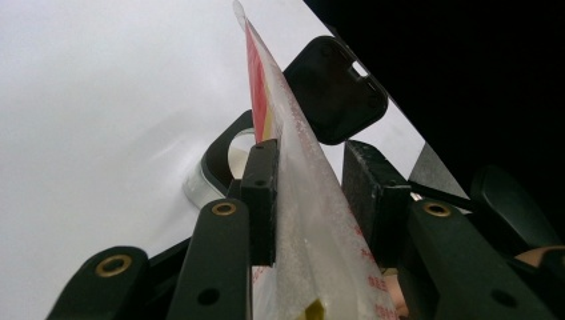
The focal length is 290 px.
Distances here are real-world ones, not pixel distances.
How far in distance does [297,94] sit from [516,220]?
335mm

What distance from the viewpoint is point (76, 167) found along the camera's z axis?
0.23m

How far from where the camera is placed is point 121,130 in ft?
0.85

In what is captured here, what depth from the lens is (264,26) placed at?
38.5 centimetres

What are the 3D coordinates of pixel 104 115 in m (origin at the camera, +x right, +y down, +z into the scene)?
(-0.158, -0.040, 0.255)

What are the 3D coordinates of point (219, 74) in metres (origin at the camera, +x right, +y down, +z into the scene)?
(-0.072, -0.098, 0.327)

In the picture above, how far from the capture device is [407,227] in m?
0.08

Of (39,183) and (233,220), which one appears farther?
(39,183)

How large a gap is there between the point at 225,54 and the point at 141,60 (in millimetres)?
94

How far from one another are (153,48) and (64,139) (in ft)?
0.41

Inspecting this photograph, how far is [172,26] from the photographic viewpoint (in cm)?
31.6

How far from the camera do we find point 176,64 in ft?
1.00

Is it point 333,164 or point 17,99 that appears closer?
point 17,99

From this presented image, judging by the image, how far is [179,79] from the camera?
0.987 feet

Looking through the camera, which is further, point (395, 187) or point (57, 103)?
point (57, 103)

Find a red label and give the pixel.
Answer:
(257, 87)

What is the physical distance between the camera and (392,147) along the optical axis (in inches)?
16.82

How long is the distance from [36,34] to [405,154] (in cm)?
45.3
